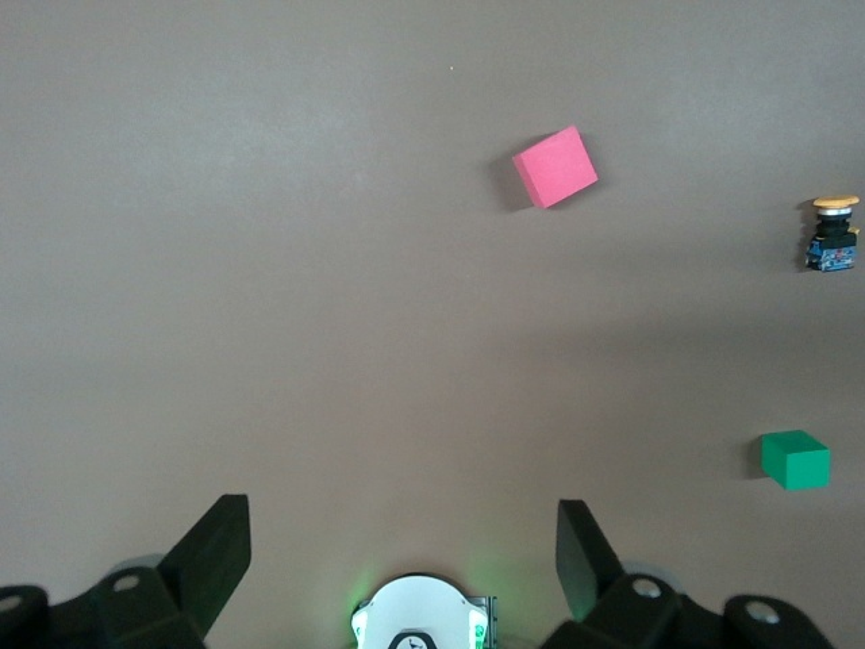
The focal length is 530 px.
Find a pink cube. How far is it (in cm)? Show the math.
Location: (554, 168)
Edges: (525, 183), (585, 153)
Size in the image = sqrt((585 - 525)^2 + (183 - 153)^2) = 67 px
True size: about 6.4 cm
Distance from the camera = focal length * true size / size in the image = 530 * 6.4 / 67 = 50.6 cm
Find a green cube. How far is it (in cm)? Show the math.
Location: (798, 459)
Edges: (795, 430), (795, 488)
Size in the image = 488 - 430 = 58 px
True size: about 7.1 cm
Distance from the camera = focal length * true size / size in the image = 530 * 7.1 / 58 = 64.9 cm
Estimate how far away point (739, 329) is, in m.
0.615
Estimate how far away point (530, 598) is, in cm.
72.1
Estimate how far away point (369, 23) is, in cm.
53.9
